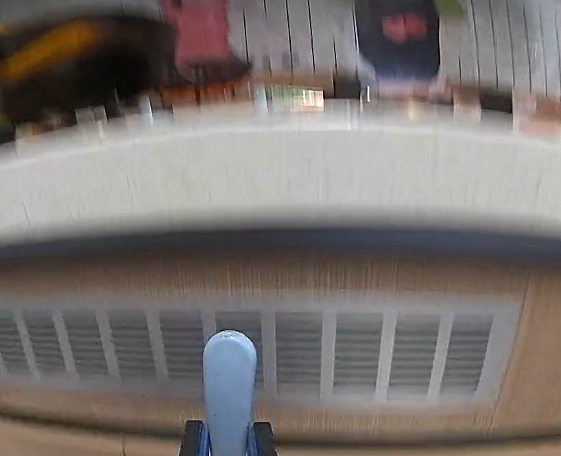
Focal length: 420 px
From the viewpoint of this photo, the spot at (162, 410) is 10.9 inches away.
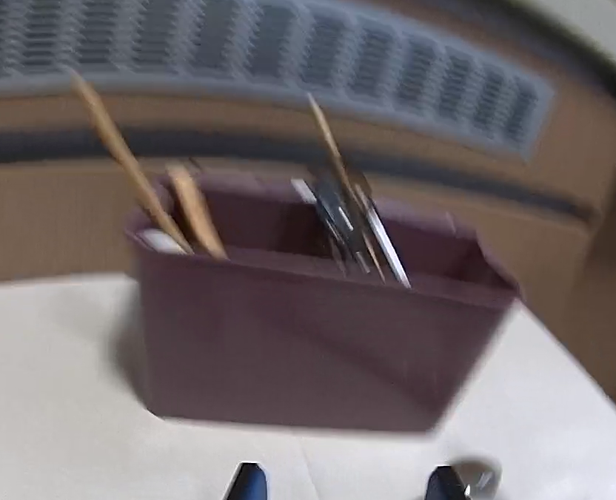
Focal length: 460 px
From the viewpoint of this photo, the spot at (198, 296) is 7.2 inches away.
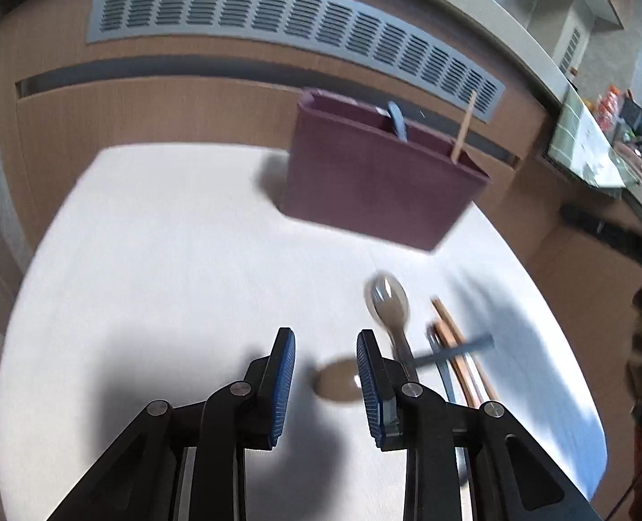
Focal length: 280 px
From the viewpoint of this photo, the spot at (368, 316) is 8.0 inches away.
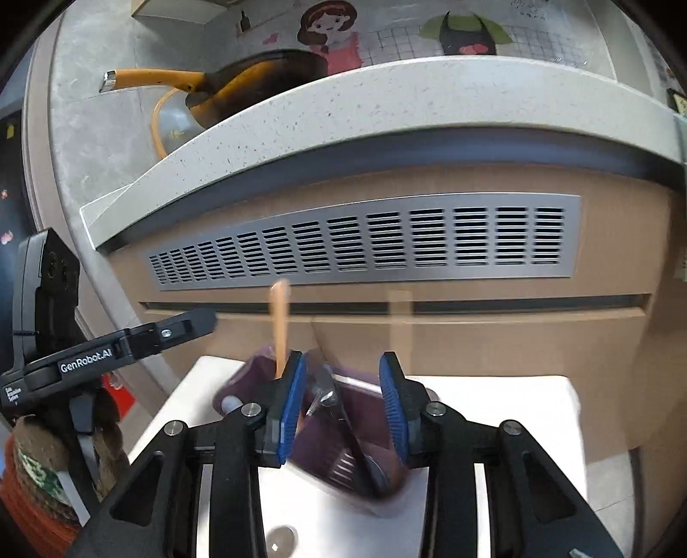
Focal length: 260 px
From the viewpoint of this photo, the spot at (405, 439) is 2.8 inches away.
